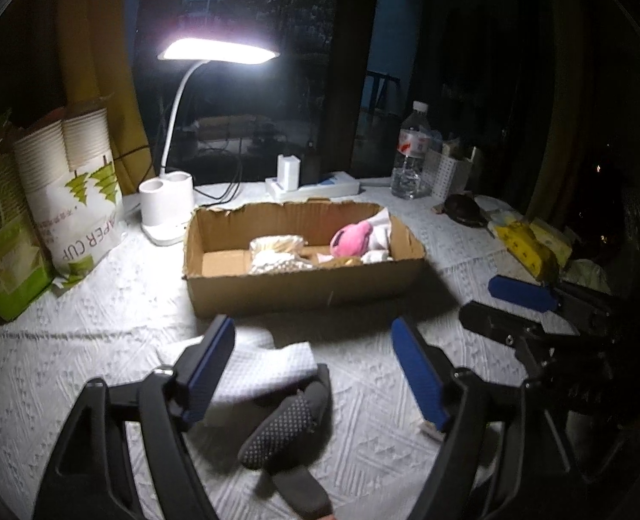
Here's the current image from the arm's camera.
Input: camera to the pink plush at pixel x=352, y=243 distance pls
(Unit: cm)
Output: 30.6
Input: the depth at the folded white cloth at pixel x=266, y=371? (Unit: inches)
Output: 7.1
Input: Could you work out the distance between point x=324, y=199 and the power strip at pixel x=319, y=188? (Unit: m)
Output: 0.158
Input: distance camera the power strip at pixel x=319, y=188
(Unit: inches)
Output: 19.6
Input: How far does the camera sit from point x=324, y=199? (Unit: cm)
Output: 35.0
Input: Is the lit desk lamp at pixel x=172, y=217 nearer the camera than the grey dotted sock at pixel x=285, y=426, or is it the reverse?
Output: grey dotted sock
